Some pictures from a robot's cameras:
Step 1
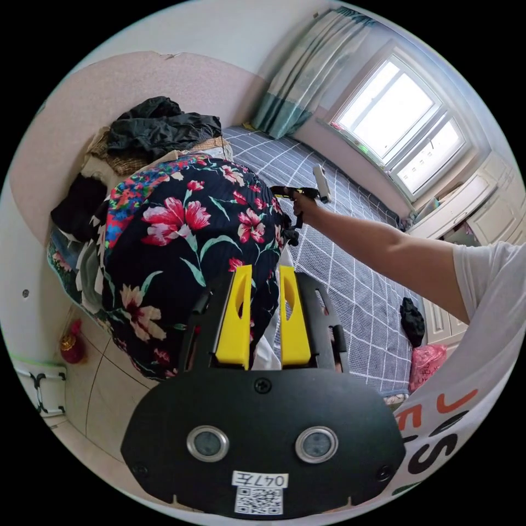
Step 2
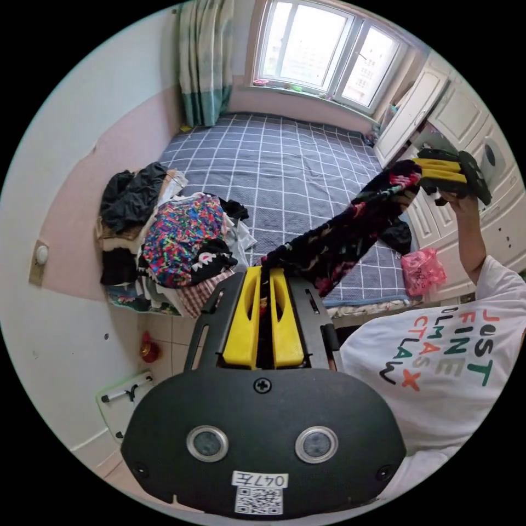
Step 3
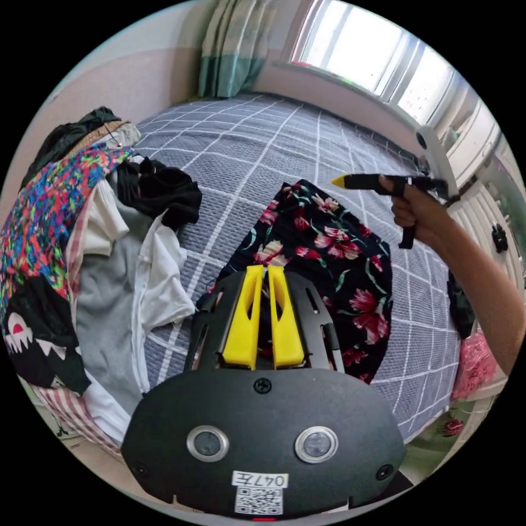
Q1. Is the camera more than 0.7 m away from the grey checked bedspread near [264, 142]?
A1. no

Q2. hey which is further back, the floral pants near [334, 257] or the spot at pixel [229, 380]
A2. the floral pants near [334, 257]

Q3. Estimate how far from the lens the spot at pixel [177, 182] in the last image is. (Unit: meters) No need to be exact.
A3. 0.24 m

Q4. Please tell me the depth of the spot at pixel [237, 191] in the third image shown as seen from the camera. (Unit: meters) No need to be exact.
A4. 0.33 m

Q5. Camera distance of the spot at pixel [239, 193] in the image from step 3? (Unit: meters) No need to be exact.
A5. 0.33 m

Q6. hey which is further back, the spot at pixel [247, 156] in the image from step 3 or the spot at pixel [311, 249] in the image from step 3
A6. the spot at pixel [247, 156] in the image from step 3

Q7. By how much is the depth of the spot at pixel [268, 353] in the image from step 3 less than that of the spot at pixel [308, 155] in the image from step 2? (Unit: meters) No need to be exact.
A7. 0.93 m

